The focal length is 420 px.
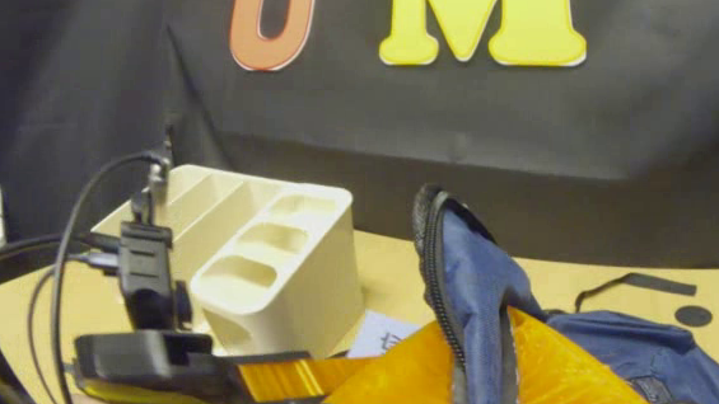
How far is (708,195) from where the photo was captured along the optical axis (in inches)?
17.03

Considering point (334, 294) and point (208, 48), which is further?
point (208, 48)

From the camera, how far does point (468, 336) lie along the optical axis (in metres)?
0.112

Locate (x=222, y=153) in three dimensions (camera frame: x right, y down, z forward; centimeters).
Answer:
(-36.2, -13.1, 103.5)

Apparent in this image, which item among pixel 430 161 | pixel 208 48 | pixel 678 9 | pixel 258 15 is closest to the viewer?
pixel 678 9

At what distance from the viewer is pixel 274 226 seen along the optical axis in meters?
0.490

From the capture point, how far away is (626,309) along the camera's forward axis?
0.480 meters

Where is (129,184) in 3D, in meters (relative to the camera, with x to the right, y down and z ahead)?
(-0.642, -0.030, 1.011)

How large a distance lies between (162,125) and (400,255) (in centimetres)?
90.2

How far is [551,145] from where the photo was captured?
1.796 feet

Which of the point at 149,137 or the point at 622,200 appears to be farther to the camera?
the point at 149,137

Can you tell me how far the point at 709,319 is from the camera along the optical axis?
400mm

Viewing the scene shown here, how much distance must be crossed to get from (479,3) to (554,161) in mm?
302

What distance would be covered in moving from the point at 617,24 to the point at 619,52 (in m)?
0.046

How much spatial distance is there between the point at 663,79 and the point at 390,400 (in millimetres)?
557

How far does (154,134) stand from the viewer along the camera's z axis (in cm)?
115.7

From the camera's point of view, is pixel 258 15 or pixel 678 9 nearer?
pixel 678 9

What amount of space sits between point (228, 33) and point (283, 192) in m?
0.627

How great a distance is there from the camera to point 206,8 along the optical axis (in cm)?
96.0

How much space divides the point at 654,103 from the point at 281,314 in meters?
0.536

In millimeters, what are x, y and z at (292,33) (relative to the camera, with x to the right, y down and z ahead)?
(-158, -385, 800)

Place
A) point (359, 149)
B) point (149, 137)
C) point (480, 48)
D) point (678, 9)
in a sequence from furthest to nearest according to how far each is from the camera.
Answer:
point (149, 137)
point (359, 149)
point (480, 48)
point (678, 9)

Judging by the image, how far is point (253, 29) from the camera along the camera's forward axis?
867 millimetres
